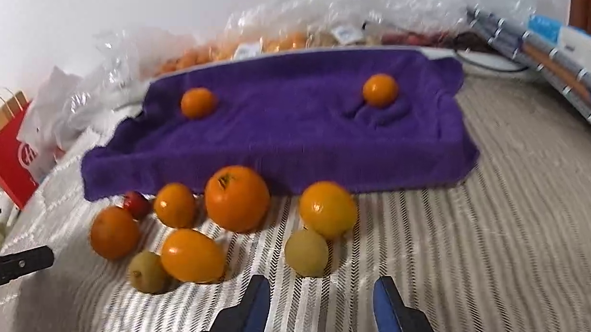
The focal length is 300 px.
Looking from the bottom of the picture upward, is the yellow-green round fruit at column 306, row 250 seen later than the orange at column 236, row 196? -> no
Which of the yellow-green round fruit at column 306, row 250 or the orange at column 236, row 196 has the larger y coordinate if y increases upward in the image? -> the orange
